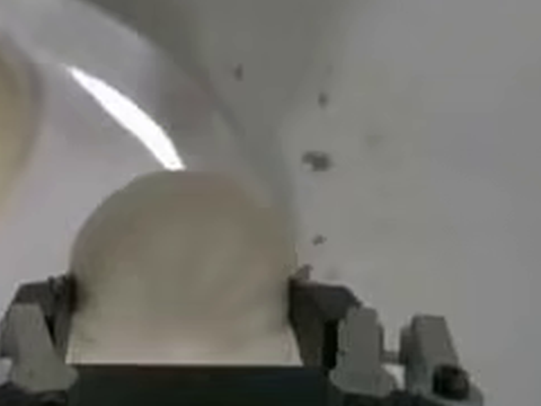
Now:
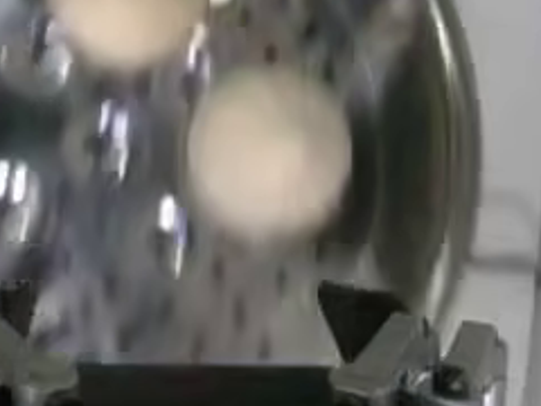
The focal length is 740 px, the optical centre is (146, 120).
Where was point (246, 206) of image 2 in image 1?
out of view
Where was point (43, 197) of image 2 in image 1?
out of view
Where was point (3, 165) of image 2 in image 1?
out of view
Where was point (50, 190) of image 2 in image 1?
out of view
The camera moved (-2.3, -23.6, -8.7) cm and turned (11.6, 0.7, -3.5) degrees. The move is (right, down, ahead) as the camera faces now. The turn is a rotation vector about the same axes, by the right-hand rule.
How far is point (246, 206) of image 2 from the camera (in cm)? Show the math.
Match in image 1: out of view, so can't triangulate
Estimated depth ≈ 32.3 cm
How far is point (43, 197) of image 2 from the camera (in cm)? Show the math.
Match in image 1: out of view, so can't triangulate
Estimated depth ≈ 33.6 cm
